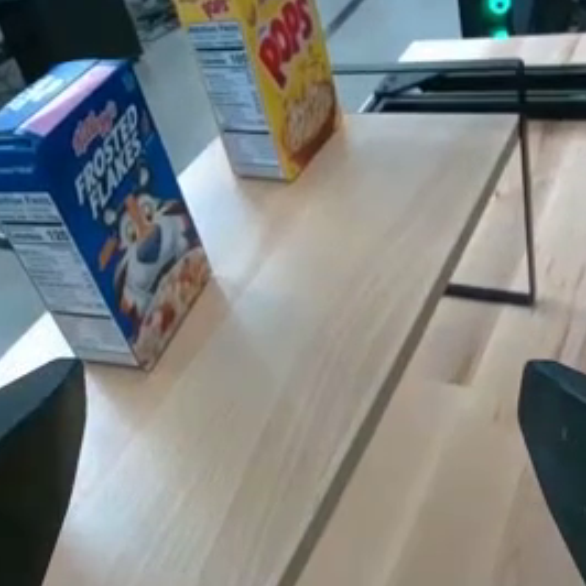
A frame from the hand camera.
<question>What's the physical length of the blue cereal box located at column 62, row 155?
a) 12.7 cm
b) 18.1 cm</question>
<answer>a)</answer>
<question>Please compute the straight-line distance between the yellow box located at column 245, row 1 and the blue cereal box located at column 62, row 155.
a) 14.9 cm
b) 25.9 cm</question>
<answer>a)</answer>
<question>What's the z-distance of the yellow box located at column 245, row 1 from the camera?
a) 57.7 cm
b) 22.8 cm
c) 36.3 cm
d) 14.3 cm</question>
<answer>c)</answer>
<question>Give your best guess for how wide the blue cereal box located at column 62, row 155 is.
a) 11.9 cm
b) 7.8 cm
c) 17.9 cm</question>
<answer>b)</answer>
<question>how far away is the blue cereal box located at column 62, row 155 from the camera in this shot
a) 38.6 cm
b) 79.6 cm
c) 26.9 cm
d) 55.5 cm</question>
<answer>c)</answer>
